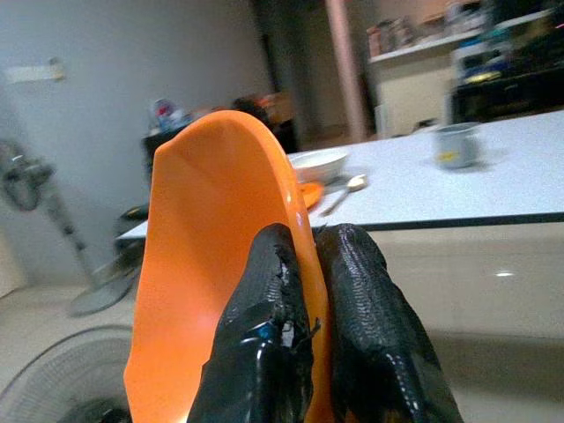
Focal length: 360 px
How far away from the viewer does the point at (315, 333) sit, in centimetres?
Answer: 6.9 centimetres
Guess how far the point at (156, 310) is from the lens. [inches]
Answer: 7.3 inches
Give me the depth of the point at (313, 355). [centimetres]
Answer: 6.3 centimetres
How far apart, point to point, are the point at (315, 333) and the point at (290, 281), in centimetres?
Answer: 1.1 centimetres
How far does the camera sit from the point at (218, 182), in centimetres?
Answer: 15.7 centimetres
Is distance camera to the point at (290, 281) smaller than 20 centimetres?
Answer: yes
